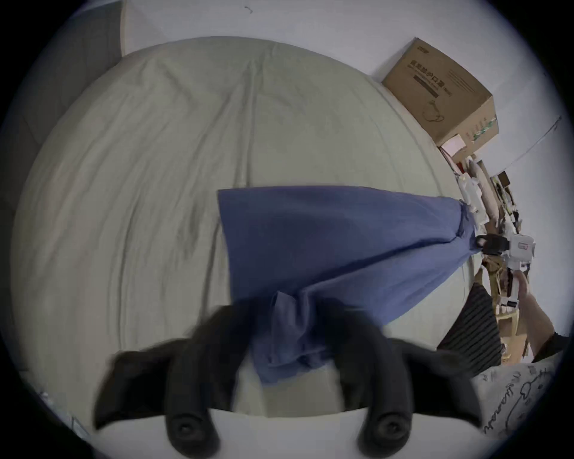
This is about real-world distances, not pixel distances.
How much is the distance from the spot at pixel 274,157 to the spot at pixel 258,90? 16.5 cm.
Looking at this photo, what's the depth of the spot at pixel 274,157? 17.3 cm.
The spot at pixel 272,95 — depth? 22.1 cm.
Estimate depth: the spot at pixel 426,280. 19.2 cm.
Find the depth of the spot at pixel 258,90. 21.8 cm.
